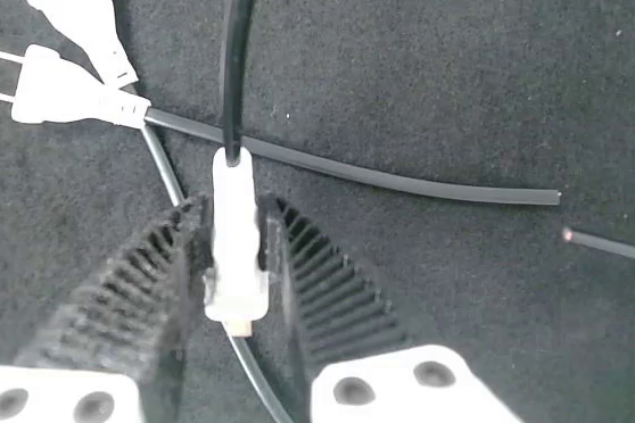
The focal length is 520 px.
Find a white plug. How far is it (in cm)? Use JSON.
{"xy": [237, 254], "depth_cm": 12.1}
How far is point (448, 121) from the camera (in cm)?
16.5
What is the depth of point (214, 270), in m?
0.122
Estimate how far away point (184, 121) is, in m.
0.167
